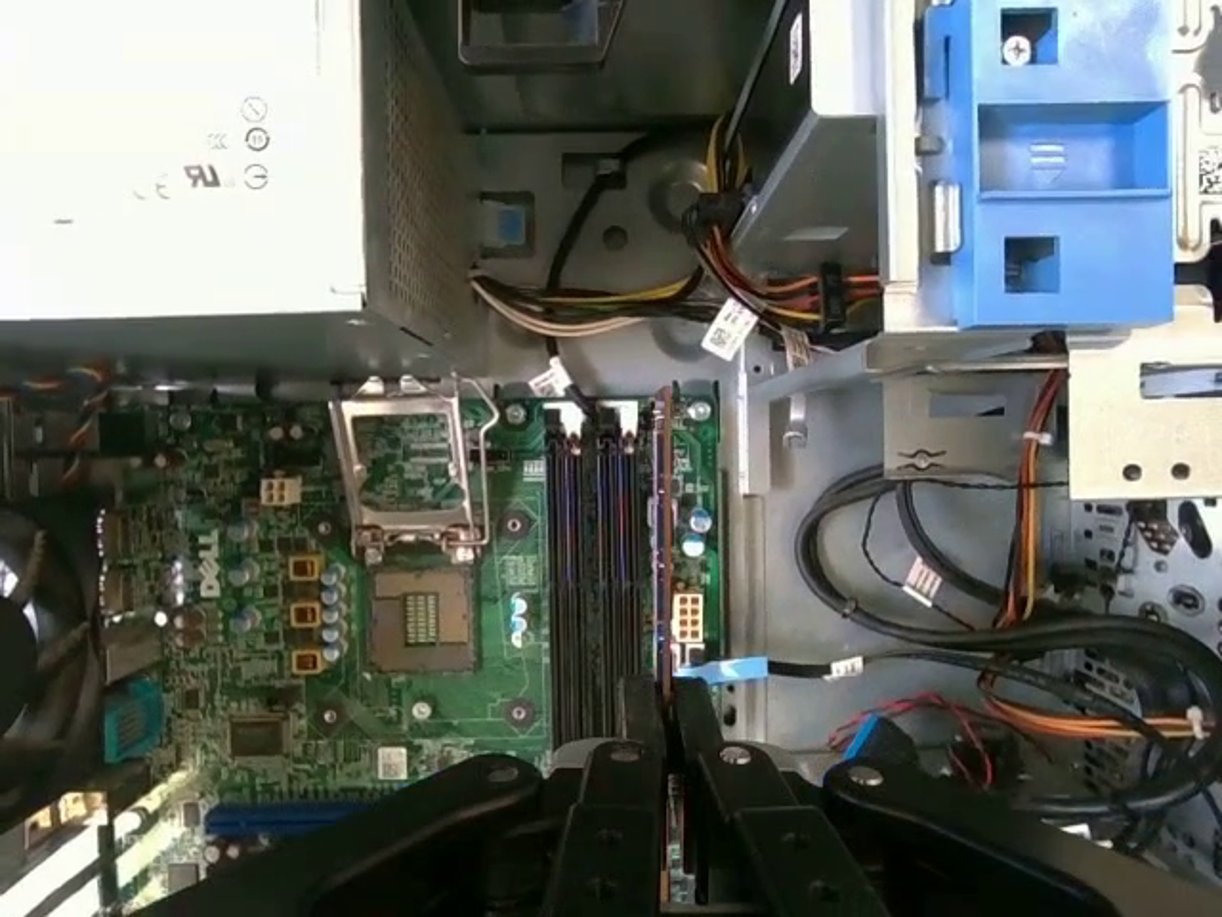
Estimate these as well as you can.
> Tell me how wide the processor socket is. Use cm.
about 4.0 centimetres
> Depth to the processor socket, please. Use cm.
about 29.9 centimetres
